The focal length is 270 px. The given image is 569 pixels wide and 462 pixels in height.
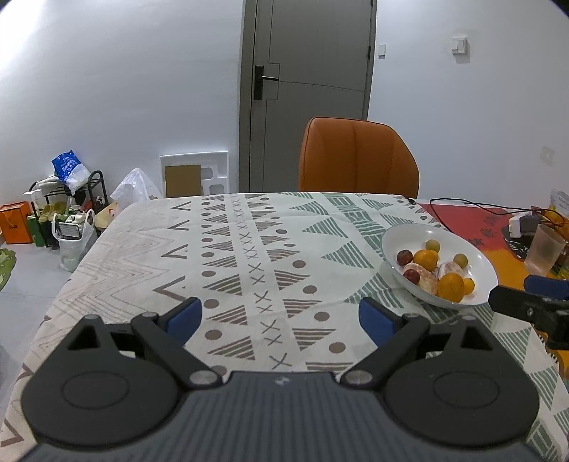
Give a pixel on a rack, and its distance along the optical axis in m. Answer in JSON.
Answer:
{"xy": [67, 206], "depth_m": 1.425}

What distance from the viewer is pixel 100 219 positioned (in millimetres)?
1418

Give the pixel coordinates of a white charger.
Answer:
(520, 222)

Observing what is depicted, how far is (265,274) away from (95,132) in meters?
1.820

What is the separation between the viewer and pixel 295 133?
1.701 m

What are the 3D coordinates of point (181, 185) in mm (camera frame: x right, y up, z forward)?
(-682, 354, 1678)

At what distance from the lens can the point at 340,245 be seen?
43.1 centimetres

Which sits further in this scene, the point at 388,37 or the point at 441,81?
the point at 388,37

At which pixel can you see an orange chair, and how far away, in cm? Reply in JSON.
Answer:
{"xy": [355, 160], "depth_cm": 89.2}

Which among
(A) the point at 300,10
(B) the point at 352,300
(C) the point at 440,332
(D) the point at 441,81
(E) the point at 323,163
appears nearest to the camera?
(C) the point at 440,332

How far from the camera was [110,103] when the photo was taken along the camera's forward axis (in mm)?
1325

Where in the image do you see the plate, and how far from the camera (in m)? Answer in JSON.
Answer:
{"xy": [401, 238], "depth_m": 0.421}

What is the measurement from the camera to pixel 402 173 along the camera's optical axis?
2.904ft

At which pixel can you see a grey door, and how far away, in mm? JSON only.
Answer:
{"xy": [309, 89], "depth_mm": 1557}

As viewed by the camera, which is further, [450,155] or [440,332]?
[450,155]

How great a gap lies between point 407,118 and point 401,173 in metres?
0.669

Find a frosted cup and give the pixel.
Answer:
(542, 251)

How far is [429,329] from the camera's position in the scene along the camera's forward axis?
0.278 feet

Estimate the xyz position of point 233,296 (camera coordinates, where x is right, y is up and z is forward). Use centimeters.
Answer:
(-6.1, -7.4, 32.3)

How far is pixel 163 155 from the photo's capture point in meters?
1.605

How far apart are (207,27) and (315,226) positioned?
5.200ft

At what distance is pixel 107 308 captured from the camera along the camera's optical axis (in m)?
0.275

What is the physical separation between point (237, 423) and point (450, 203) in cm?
82.6
